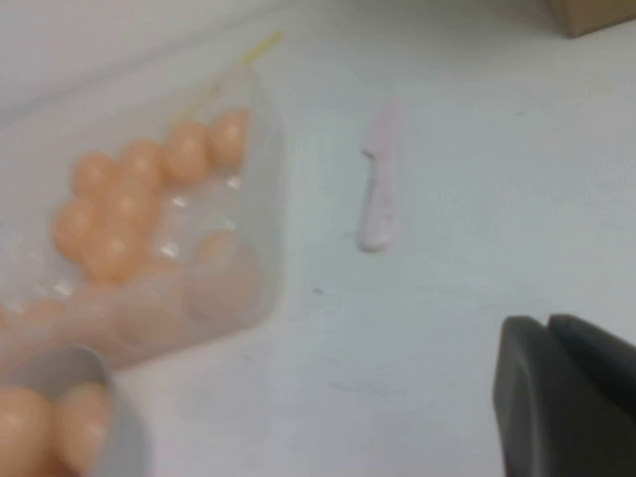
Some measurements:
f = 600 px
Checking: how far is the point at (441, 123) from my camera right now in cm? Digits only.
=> 45
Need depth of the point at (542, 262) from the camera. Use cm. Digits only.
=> 32
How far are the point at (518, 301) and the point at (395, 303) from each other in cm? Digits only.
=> 7
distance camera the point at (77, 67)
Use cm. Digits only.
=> 80
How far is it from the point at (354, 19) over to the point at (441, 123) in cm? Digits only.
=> 27
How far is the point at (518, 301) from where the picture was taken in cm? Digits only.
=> 31
